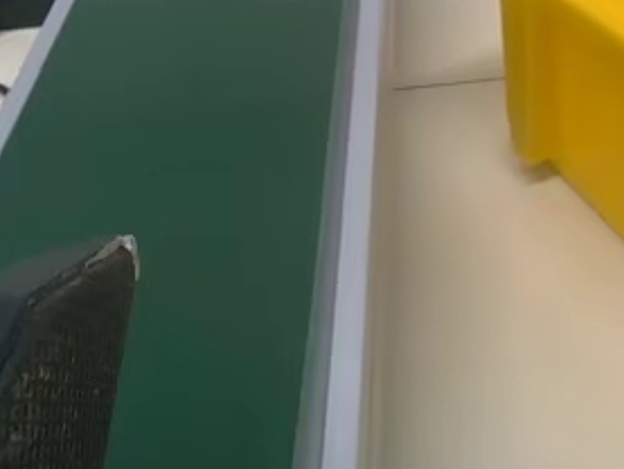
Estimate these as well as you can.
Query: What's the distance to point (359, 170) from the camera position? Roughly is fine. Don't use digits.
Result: one hundred eighty-eight millimetres
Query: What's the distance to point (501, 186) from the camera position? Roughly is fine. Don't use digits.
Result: two hundred seventy millimetres
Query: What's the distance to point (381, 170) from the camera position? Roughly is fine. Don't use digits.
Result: one hundred ninety-seven millimetres
